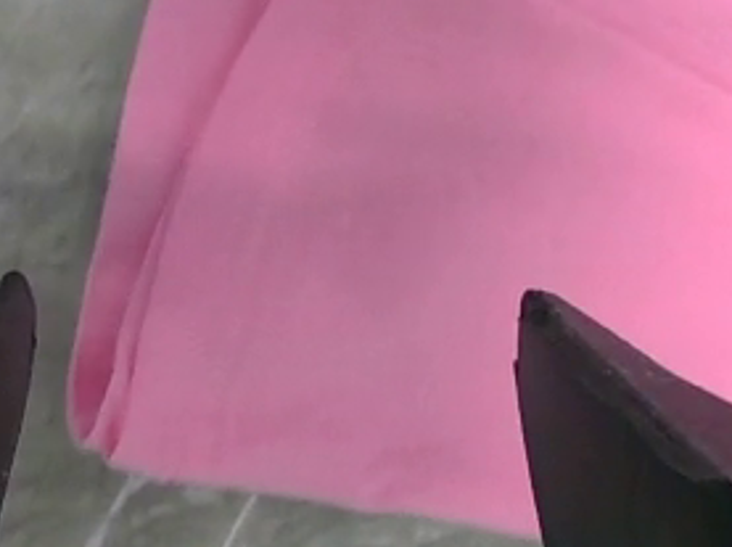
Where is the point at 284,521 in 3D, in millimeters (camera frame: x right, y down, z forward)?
(-20, 60, 255)

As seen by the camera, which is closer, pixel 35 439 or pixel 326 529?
pixel 35 439

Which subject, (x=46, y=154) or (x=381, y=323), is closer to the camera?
(x=46, y=154)

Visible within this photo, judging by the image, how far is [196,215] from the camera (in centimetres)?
22.4

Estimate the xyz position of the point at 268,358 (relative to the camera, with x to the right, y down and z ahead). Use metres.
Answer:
(-0.023, 0.019, 0.240)

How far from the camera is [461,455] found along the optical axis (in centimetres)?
26.4

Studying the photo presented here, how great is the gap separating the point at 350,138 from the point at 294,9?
3.1cm

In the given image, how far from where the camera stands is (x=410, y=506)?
265mm

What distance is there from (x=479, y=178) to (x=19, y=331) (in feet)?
0.416

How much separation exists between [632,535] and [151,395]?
15.3 cm

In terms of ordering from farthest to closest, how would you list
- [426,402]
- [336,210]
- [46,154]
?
[426,402] > [336,210] > [46,154]

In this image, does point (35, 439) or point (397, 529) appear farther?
point (397, 529)

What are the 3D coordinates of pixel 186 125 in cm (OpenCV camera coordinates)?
(-3.8, -3.1, 21.7)

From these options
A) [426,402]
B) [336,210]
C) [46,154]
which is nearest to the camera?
[46,154]

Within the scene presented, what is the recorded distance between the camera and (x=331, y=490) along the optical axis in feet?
0.841

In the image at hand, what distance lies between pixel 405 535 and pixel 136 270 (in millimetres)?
99

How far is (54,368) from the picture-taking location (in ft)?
0.740

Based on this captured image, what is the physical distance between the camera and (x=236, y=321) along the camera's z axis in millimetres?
235

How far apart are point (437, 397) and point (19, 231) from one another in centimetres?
10.7

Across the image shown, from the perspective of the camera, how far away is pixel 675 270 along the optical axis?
26.5 cm

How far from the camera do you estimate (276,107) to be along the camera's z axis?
0.726ft

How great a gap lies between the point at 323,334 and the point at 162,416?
0.135 ft

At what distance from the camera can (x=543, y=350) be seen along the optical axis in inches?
5.44
